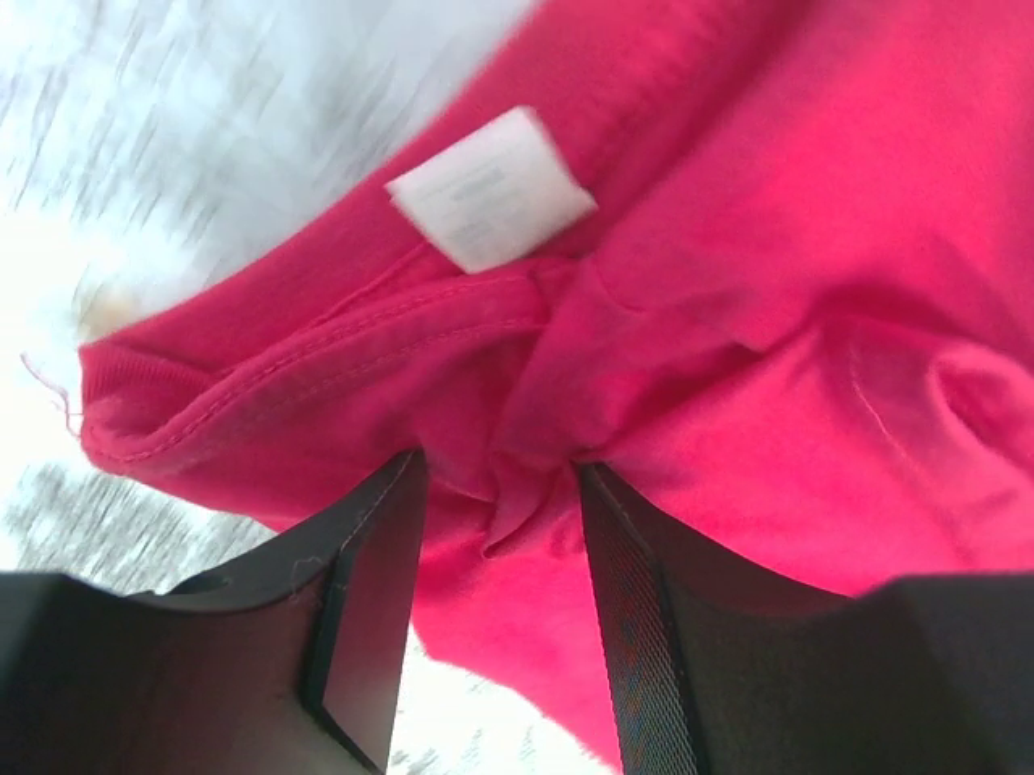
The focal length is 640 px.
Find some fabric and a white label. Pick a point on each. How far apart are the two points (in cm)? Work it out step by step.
Fabric: pixel (781, 330), depth ≈ 12.5 cm
White label: pixel (496, 192), depth ≈ 11.3 cm
Gap across the image ≈ 6.1 cm
Depth gap = 12.5 - 11.3 = 1.2 cm
Total distance = √(gap across the image² + depth gap²) = √(6.1² + 1.2²) = 6.2 cm
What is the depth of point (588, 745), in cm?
21.6
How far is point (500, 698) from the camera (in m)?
0.206
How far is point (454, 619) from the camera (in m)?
0.170
